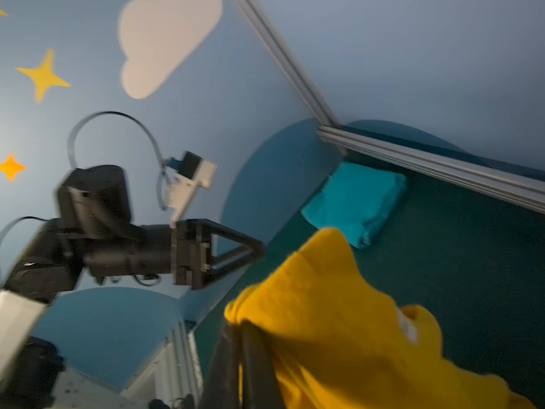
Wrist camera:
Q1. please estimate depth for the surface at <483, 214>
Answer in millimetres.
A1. approx. 564 millimetres

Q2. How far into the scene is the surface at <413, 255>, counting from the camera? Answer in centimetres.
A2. approx. 59.6 centimetres

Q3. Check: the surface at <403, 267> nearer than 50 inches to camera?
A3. yes

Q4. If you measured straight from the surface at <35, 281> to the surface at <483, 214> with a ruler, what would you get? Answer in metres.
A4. approx. 0.696 metres

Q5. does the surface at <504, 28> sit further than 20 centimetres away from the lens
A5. yes

